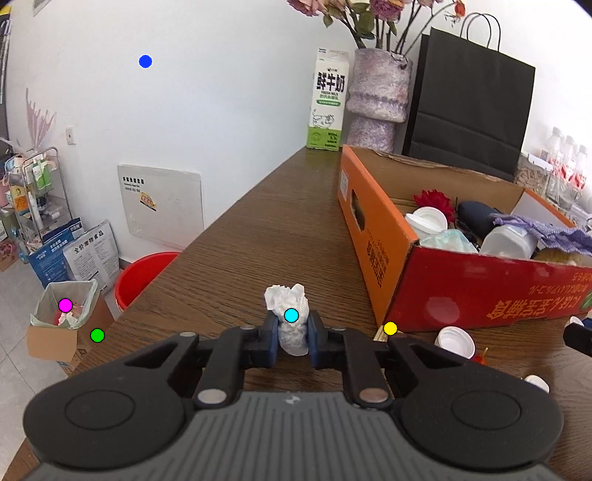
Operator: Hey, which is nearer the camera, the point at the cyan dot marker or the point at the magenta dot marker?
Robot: the point at the cyan dot marker
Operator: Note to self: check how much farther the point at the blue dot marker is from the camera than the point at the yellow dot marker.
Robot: 494 mm
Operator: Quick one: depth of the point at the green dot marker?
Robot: 654 mm
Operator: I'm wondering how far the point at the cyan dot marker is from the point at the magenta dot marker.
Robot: 957 mm
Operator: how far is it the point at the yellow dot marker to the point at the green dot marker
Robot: 850 mm
